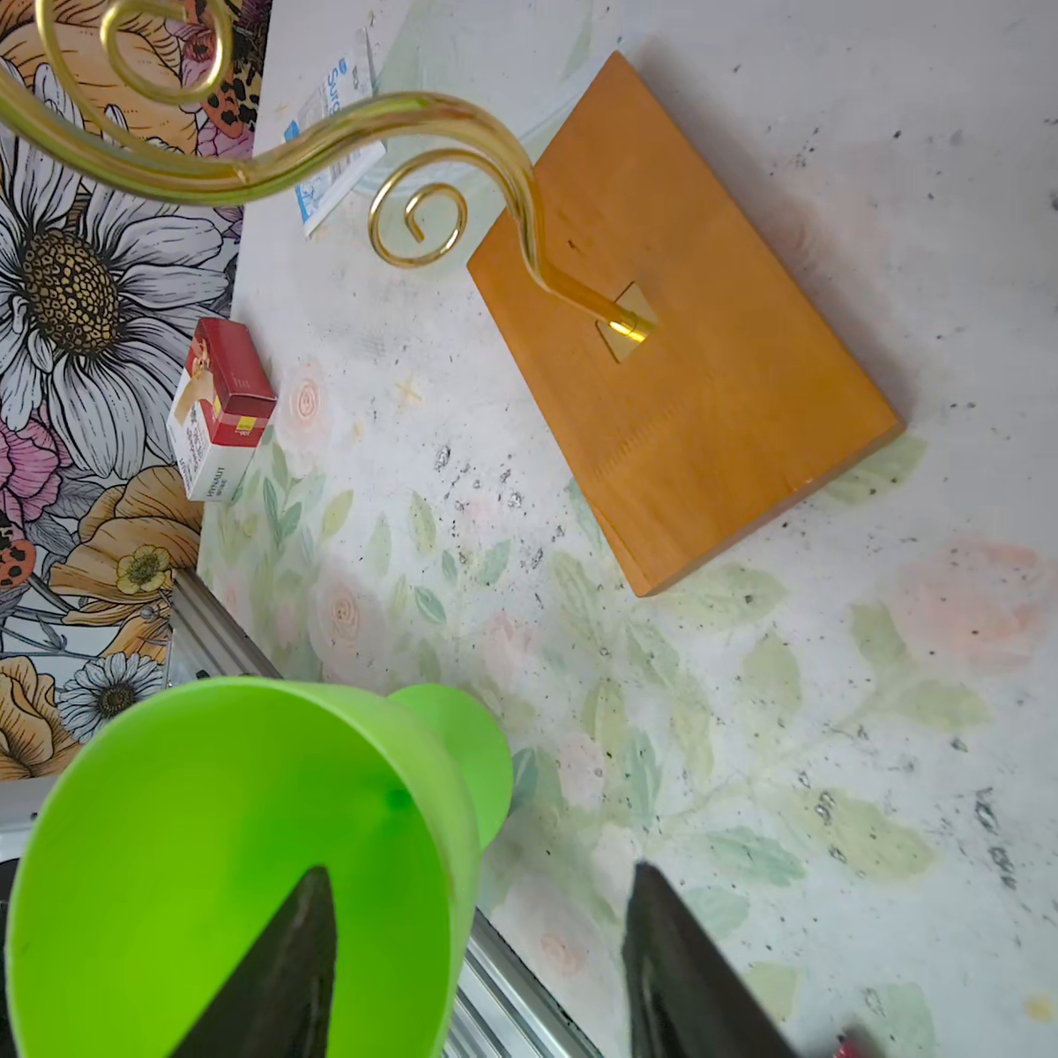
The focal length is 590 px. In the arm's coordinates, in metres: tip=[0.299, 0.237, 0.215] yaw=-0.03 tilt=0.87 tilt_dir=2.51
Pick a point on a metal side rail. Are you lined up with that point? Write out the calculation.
Metal side rail: at (510, 1019)
Where the gripper would land if lowered straight down: (838, 681)
Error right in the image ≈ -0.179 m
Error up in the image ≈ -0.227 m
Image right, in the arm's axes = (cos(yaw), sin(yaw)) = (cos(-0.03), sin(-0.03)) = (1.000, -0.030)
Image up, in the arm's axes = (-sin(yaw), cos(yaw)) = (0.030, 1.000)
Move = error right × image right + error up × image up = -0.179 × (1.000, -0.030) + (-0.227) × (0.030, 1.000) = (-0.186, -0.222) m
Goal = tip + move = (0.299, 0.237) + (-0.186, -0.222) = (0.113, 0.015) m
Distance to move = √((-0.186)² + (-0.222)²) = 0.290 m
Lined up (within 0.02 m)? 0.290 ≥ 0.02, so no
